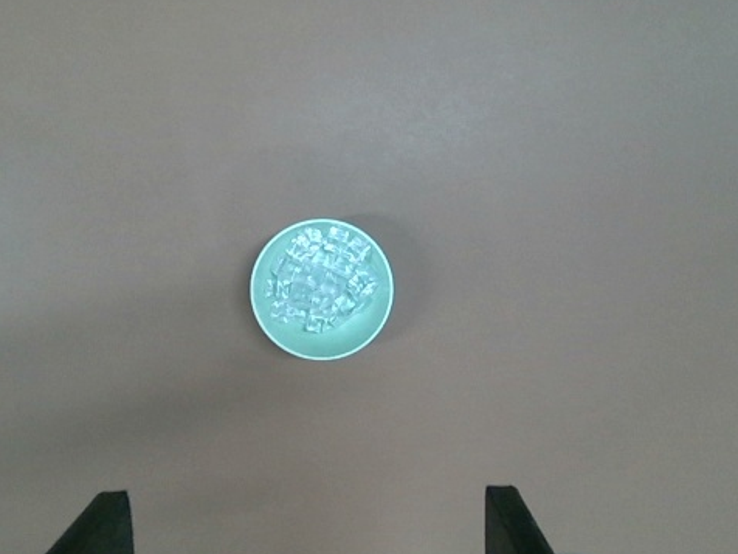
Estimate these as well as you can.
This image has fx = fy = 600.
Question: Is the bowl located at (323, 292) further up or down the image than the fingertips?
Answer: Up.

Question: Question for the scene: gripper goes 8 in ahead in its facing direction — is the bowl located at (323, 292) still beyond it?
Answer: Yes.

